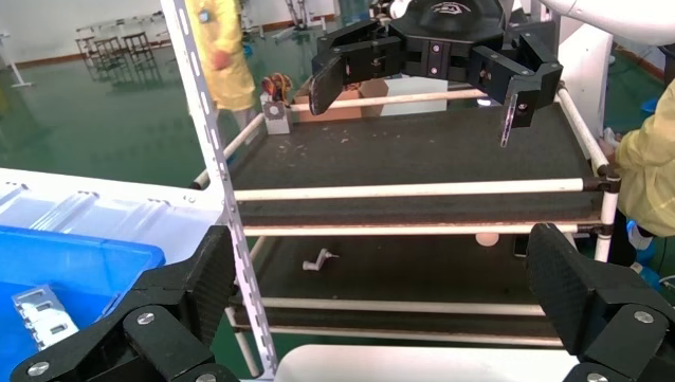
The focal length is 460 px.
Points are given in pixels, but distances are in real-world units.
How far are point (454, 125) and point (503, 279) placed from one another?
59.1cm

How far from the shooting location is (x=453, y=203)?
124.8 centimetres

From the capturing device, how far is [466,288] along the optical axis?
5.206ft

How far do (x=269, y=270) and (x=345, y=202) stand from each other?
591mm

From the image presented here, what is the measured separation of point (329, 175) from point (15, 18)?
20.219 feet

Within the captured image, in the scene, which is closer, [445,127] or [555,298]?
[555,298]

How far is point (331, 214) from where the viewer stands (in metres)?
1.29

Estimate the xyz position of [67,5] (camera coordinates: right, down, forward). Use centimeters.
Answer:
(-322.8, -220.8, 569.2)

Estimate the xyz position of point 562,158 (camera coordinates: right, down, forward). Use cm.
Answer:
(71.1, -10.3, 143.7)

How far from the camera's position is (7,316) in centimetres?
48.6

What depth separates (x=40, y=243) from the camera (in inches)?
19.74

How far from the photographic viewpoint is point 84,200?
708mm

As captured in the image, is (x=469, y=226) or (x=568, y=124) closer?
(x=469, y=226)

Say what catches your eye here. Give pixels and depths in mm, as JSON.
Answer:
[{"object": "tube-frame cart", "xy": [409, 189], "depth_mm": 1233}]

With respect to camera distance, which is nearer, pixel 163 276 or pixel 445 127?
pixel 163 276

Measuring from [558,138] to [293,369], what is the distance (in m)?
1.25

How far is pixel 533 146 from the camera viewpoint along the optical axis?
152.4cm

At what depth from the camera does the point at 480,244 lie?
71.13 inches
